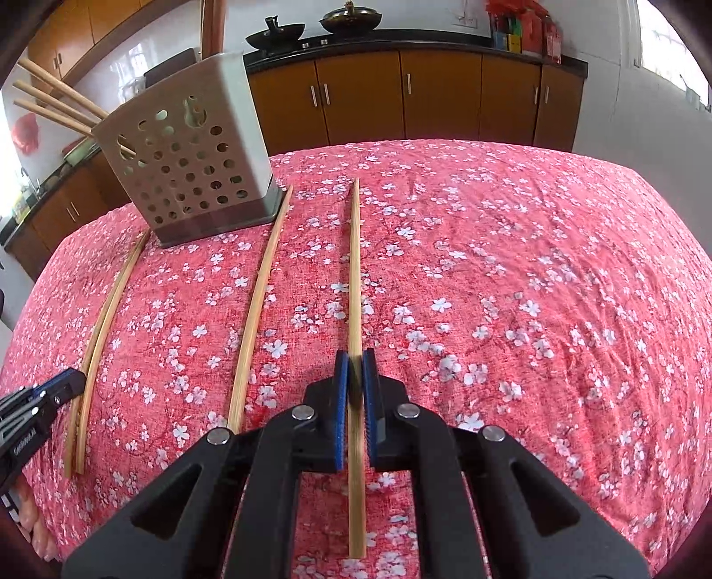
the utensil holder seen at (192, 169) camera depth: 0.159 m
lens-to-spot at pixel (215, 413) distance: 0.112 m
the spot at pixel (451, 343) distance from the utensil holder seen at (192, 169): 0.202 m
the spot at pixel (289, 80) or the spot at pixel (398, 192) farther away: the spot at pixel (289, 80)
